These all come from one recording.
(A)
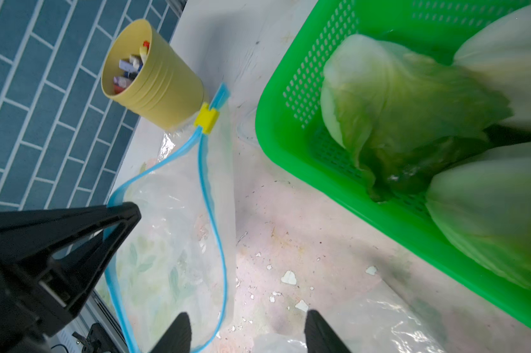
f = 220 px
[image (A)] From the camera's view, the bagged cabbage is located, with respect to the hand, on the right.
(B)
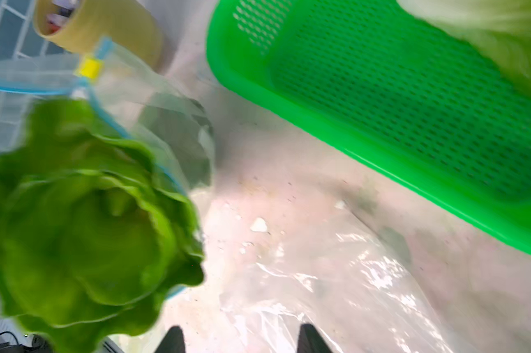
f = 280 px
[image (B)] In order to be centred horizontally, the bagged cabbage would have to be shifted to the right.
